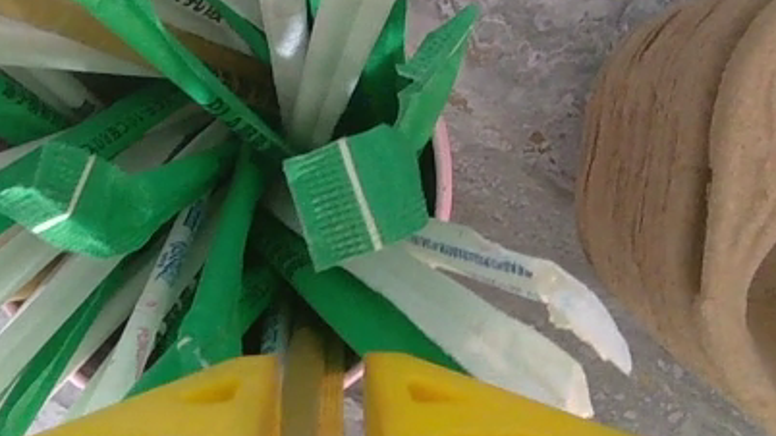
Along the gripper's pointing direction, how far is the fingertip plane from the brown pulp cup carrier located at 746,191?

2.1in.

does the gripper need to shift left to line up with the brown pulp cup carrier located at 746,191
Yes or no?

No.

